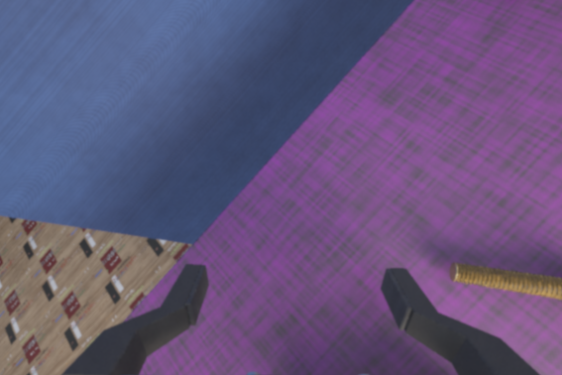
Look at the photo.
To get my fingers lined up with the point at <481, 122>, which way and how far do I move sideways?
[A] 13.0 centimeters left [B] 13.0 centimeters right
B
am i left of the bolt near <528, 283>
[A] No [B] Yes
B
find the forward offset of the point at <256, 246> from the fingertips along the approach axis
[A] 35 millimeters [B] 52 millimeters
B
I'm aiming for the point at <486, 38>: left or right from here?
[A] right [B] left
A
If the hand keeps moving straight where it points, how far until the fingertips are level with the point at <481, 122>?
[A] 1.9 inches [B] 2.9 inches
B
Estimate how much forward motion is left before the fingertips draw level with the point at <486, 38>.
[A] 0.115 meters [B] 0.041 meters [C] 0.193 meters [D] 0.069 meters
A
